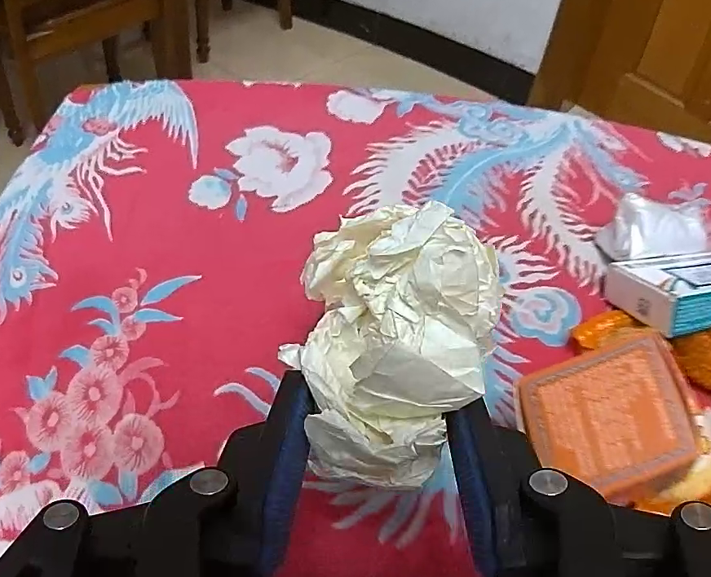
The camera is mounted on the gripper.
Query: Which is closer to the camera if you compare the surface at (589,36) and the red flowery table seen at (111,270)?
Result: The red flowery table seen at (111,270)
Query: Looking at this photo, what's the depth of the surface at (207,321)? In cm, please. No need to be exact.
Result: Approx. 20 centimeters
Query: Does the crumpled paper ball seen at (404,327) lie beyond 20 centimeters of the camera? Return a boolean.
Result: False
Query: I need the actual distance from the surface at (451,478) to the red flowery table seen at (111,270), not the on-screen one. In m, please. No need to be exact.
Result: Approx. 0.17 meters
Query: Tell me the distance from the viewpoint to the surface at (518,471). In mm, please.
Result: Approx. 86 millimeters
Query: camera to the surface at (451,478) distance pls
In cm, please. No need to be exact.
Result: Approx. 17 centimeters
